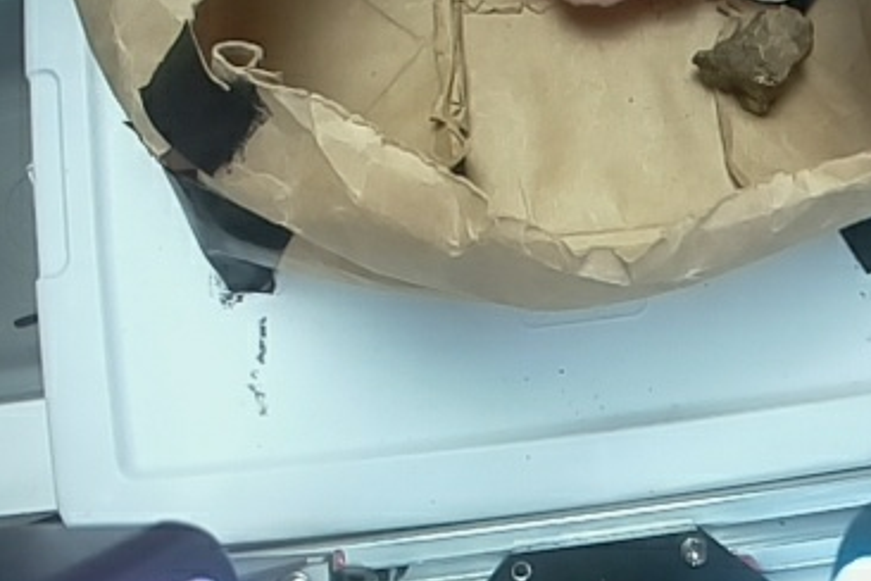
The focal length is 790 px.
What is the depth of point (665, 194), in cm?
29.0
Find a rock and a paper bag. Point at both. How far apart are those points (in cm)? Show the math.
Rock: at (755, 58), depth ≈ 26.6 cm
Paper bag: at (508, 222), depth ≈ 15.7 cm
Offset across the image ≈ 10.7 cm
Depth offset = 26.6 - 15.7 = 10.9 cm
Straight-line distance = √(offset across the image² + depth offset²) = √(10.7² + 10.9²) = 15.3 cm
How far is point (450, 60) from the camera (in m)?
0.289
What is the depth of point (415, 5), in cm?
29.6
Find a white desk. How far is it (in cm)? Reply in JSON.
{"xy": [577, 391], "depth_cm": 28.4}
